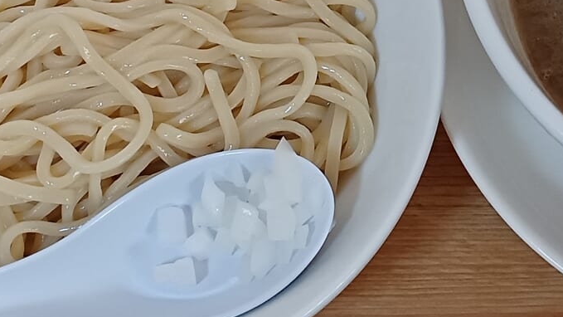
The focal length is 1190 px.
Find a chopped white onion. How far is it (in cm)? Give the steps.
Position in the image: (240, 220)
Endpoints: (153, 269), (313, 186)
Apparent size = √((313 − 153)² + (269 − 186)²) = 180 px
Physical size ≈ 5.7 cm
Distance from the camera = focal length × physical size / apparent size = 1190 × 5.7 / 180 = 37.7 cm
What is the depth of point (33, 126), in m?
0.404
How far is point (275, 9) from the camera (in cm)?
43.1
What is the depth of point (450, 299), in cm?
40.0
